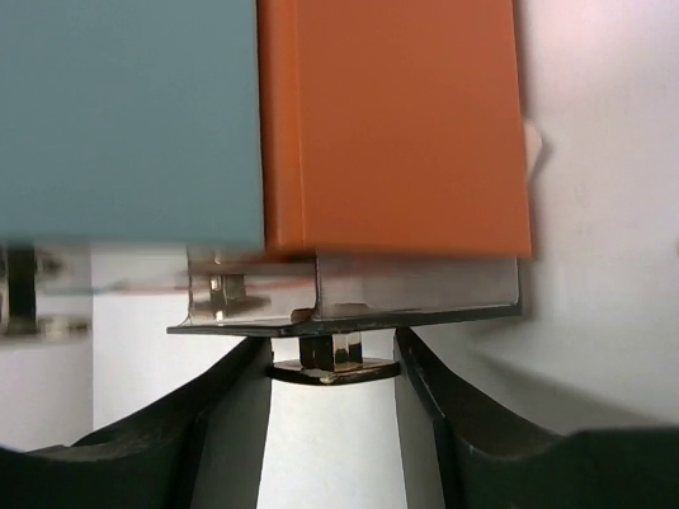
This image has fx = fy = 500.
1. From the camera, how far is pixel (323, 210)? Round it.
3 inches, roughly.
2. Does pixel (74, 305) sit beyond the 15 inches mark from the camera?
Yep
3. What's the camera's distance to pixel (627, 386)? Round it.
Estimated at 4 inches.
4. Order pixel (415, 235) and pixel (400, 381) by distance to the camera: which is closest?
pixel (415, 235)
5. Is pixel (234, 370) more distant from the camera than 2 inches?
Yep
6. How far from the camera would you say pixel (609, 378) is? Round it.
Estimated at 4 inches.
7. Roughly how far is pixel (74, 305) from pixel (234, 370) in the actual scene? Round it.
About 34 inches apart.
